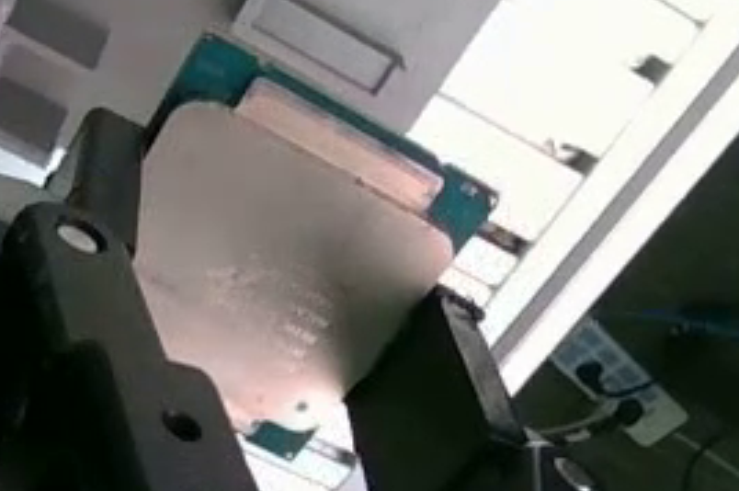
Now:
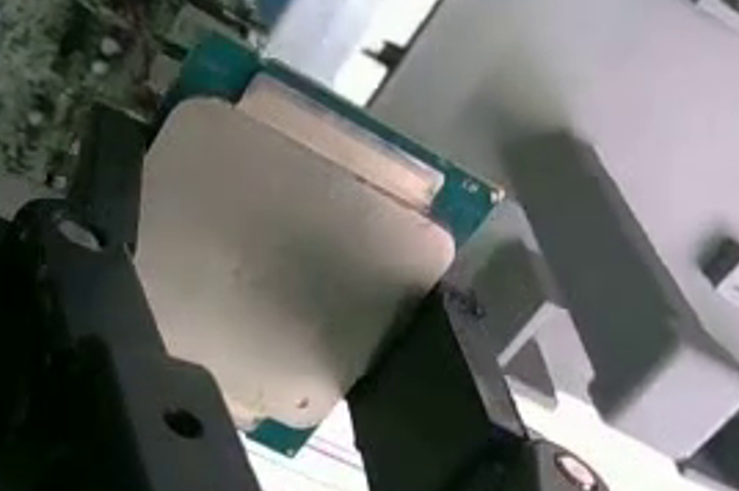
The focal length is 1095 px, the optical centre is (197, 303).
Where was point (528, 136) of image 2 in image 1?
out of view
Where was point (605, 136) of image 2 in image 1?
out of view
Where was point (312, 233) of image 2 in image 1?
moved
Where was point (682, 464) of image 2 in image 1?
hidden
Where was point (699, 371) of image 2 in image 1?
out of view
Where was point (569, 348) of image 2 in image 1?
hidden
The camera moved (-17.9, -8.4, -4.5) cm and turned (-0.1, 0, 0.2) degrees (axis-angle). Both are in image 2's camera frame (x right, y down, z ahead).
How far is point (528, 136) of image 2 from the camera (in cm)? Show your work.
In image 1: out of view, so can't triangulate
Depth ≈ 38.4 cm
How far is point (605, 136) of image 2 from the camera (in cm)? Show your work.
In image 1: out of view, so can't triangulate
Depth ≈ 38.3 cm
